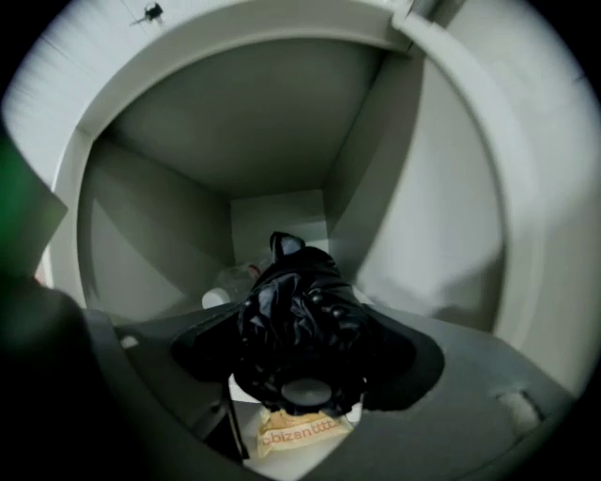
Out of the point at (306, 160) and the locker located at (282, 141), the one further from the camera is the point at (306, 160).
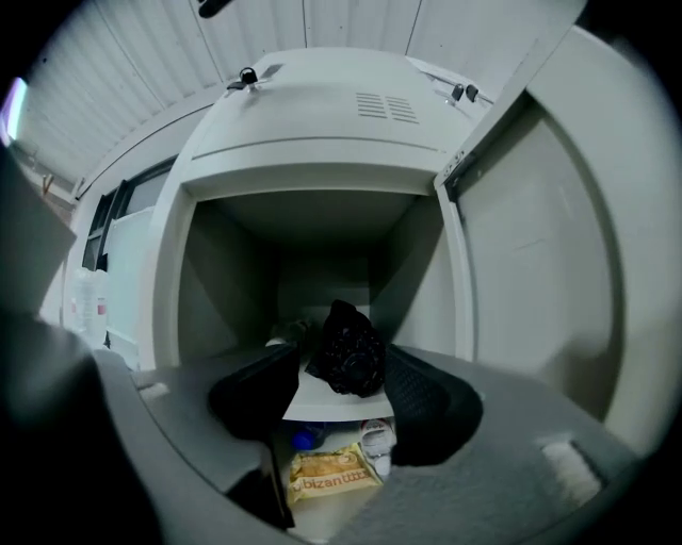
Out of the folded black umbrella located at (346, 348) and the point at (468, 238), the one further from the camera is the folded black umbrella located at (346, 348).
